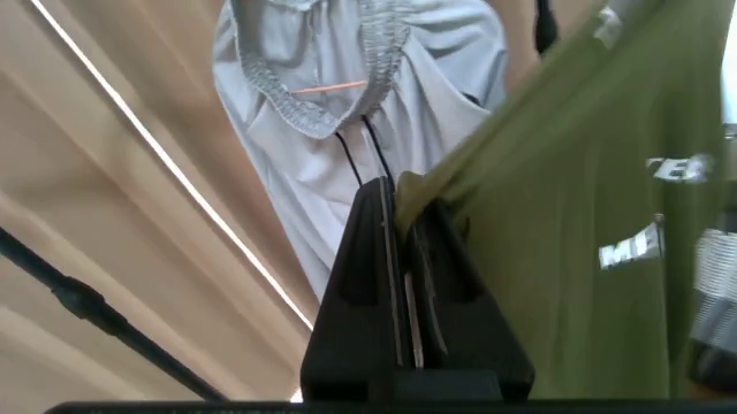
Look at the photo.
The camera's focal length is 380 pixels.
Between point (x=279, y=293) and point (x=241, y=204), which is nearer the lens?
point (x=241, y=204)
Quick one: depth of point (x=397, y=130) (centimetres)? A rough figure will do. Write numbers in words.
thirty-eight centimetres
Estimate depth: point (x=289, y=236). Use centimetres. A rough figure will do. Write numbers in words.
eighty-two centimetres
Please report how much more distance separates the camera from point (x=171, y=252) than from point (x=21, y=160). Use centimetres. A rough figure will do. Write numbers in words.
nineteen centimetres
